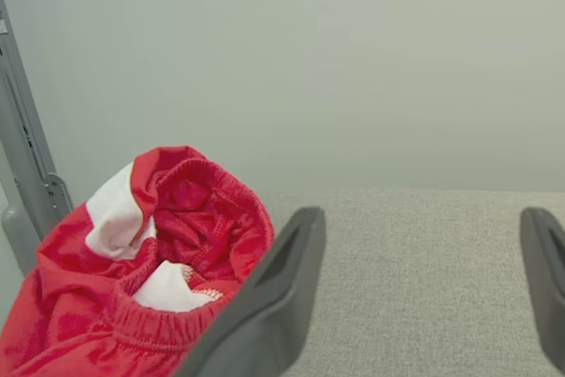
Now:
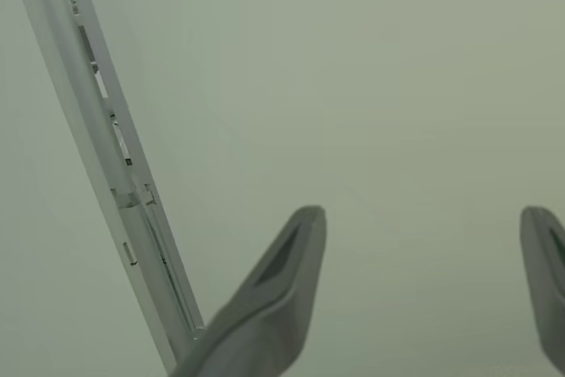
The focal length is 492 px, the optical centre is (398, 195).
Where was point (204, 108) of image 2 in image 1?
out of view
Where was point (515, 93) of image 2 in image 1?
out of view
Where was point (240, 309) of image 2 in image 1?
on the gripper
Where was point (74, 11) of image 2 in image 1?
out of view
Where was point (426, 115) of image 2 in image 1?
out of view
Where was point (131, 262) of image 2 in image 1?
out of view
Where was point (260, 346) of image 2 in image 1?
on the gripper
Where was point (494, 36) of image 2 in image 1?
out of view
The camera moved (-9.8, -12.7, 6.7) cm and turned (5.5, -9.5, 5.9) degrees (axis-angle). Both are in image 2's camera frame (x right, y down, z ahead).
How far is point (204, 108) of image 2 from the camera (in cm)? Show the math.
Match in image 1: out of view, so can't triangulate
Estimated depth ≈ 70.5 cm
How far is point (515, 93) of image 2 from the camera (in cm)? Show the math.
Match in image 1: out of view, so can't triangulate
Estimated depth ≈ 62.4 cm
